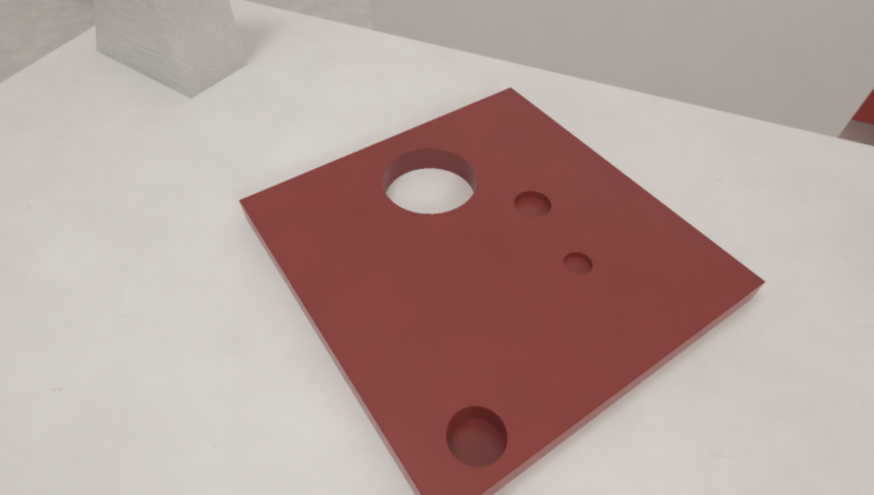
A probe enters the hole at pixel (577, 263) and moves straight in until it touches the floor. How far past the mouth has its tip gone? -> 0.3 cm.
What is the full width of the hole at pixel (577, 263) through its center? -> 1.3 cm.
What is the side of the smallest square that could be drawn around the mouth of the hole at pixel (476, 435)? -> 2.2 cm.
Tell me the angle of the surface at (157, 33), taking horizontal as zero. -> 90 deg.
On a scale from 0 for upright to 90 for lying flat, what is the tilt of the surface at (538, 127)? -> 90 deg.
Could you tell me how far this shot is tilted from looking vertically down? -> 40 deg.
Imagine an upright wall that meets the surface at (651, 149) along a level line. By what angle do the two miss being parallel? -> 90 deg.
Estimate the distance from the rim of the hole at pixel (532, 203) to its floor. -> 0.4 cm.
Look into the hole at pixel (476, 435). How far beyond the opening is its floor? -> 1.2 cm.
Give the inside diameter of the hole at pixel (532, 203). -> 1.8 cm.
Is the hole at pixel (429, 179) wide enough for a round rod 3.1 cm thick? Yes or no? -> Yes.
